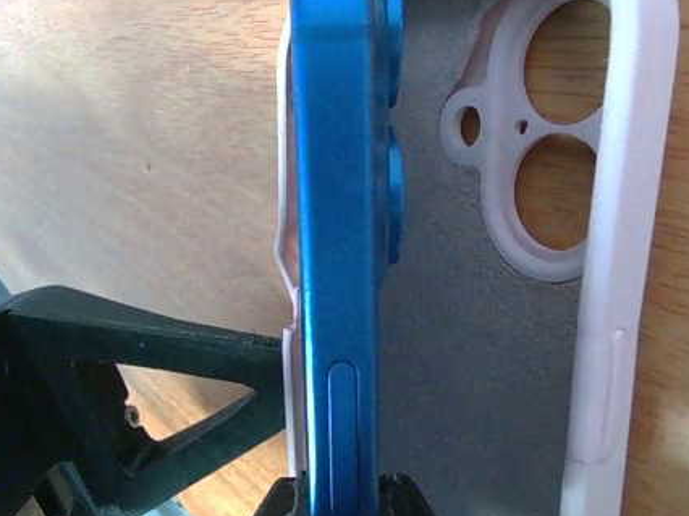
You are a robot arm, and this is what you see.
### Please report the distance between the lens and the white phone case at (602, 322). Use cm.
I'd say 7.4 centimetres.

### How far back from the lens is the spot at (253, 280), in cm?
16.8 centimetres, roughly.

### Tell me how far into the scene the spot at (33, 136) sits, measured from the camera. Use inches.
Roughly 12.8 inches.

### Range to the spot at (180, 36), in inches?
I'd say 7.1 inches.

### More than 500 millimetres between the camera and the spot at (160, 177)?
no

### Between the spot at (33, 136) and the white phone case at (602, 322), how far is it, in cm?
Looks like 32.1 centimetres.

